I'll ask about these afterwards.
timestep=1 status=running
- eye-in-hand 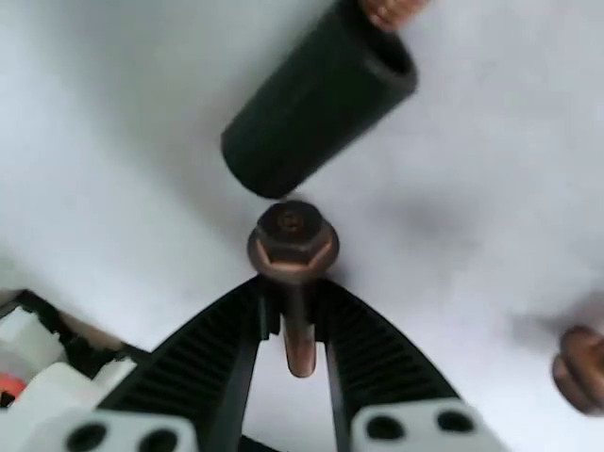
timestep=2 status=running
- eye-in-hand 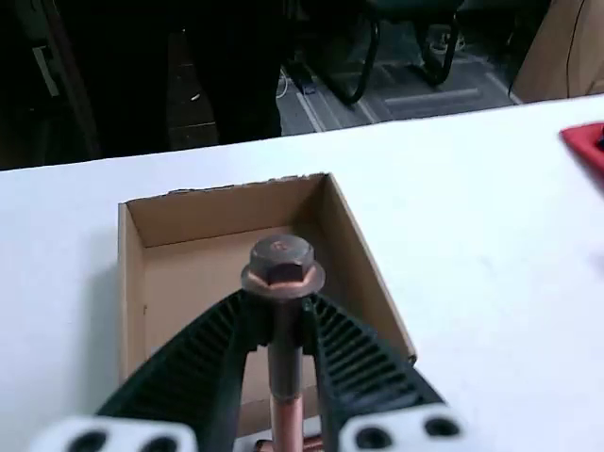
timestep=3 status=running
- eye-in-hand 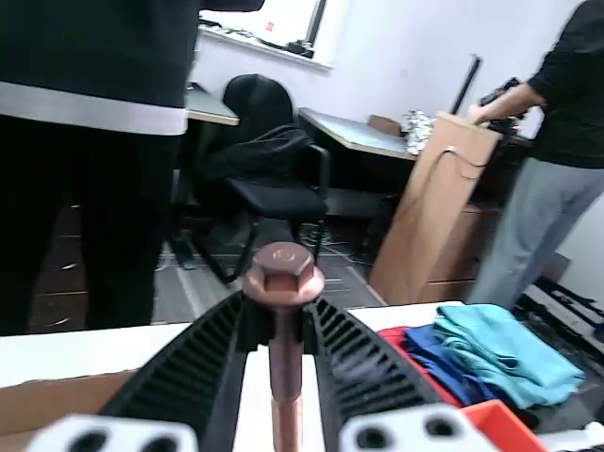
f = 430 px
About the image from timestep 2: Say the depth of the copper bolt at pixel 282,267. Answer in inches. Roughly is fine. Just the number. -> 5
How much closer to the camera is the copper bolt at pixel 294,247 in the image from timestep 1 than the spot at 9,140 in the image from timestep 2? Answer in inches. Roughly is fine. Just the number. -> 46
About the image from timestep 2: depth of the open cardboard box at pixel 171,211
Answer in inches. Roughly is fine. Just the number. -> 12
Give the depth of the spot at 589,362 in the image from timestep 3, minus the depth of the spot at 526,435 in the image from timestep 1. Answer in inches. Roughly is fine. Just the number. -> 78
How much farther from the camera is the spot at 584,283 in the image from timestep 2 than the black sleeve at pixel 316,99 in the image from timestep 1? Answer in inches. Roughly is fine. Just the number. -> 11
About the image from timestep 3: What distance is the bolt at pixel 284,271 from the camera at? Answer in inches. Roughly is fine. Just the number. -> 5
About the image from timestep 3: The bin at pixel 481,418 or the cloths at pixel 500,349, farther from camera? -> cloths
